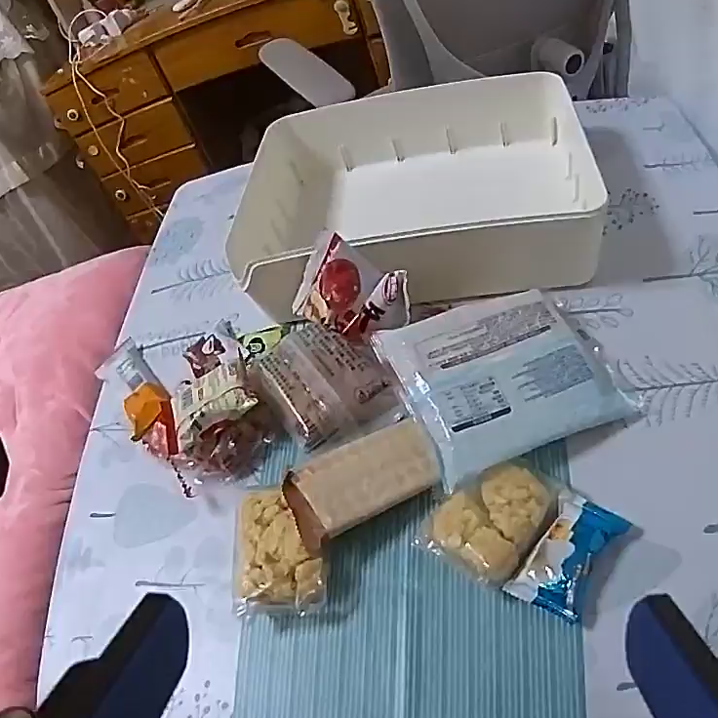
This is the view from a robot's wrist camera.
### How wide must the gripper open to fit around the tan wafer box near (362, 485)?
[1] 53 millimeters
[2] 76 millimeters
[1]

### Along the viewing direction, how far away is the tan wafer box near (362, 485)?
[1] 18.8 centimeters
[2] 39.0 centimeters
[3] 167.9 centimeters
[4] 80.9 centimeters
[2]

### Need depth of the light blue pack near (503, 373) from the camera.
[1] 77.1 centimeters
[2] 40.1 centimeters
[2]

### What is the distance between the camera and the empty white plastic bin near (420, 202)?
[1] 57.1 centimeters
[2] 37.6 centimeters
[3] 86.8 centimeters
[1]

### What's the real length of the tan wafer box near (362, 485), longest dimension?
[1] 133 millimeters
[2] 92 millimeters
[2]

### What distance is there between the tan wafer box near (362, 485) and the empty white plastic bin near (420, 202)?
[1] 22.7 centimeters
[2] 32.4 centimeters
[2]

